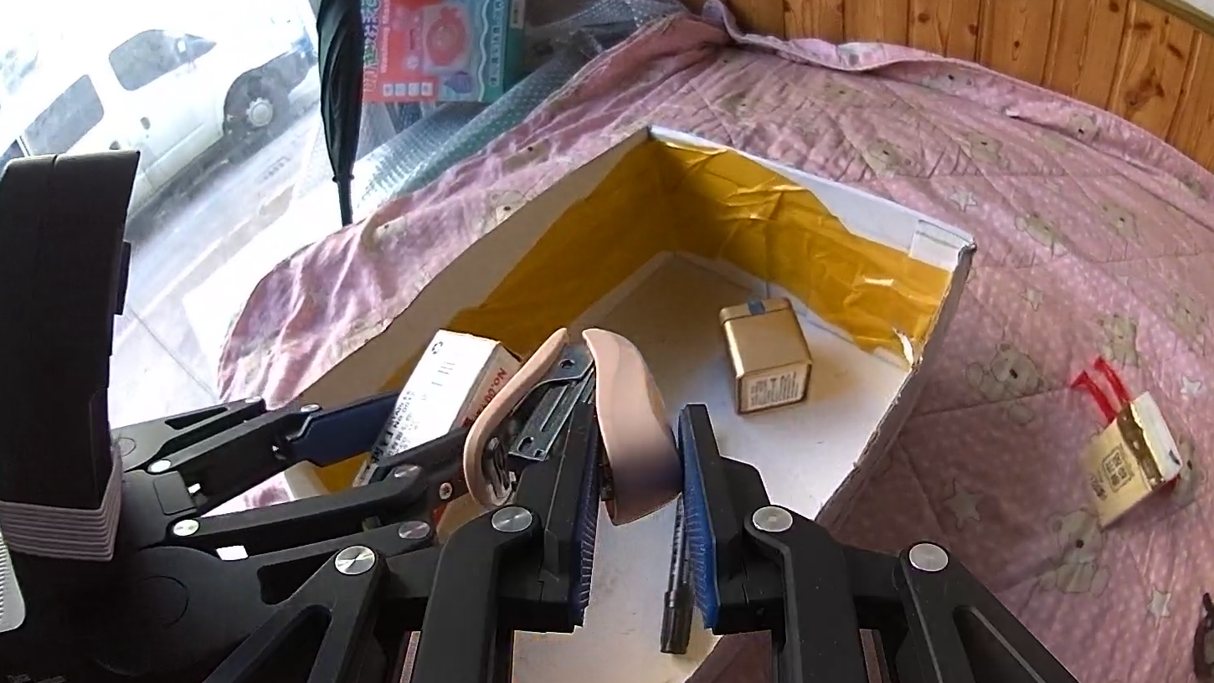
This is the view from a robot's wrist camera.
Input: in this photo, which way does the gold box seen at (763, 356) have to slide to end up at the folded umbrella seen at (340, 7): right or left?
Output: left
Input: i want the folded umbrella seen at (340, 7) where the black pen seen at (671, 601) is. how far left/right, up/down and forward/back in camera terms? In centimeters, please. Use signs: + is right and up and forward.
Output: +42.9, -55.2, -32.6
Input: To head to the gold box seen at (763, 356), should the black pen seen at (671, 601) move down or up in the image?
Output: up
Input: Is the black pen seen at (671, 601) closer to the camera than the stapler seen at (625, 426)? Answer closer if so, farther if not.
Output: farther
